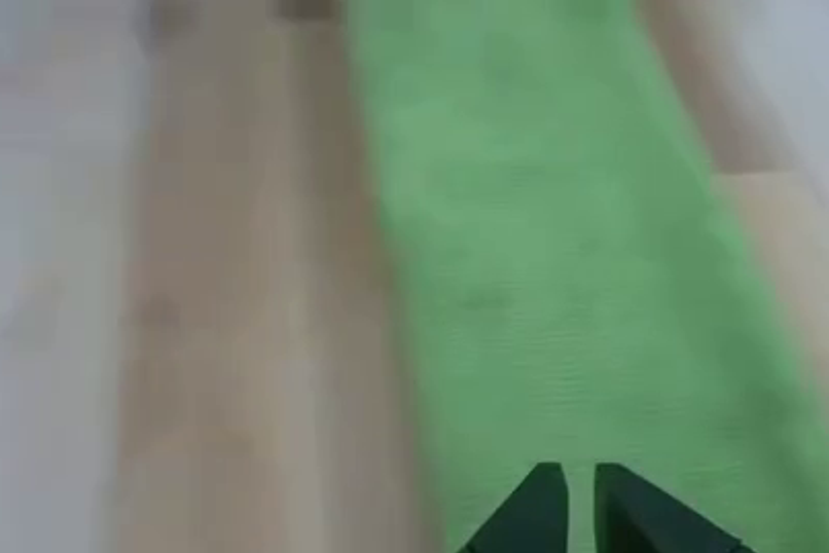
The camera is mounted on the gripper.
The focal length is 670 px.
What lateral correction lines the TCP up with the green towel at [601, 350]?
0.5 in to the right

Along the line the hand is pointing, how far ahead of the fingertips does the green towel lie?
2.9 in

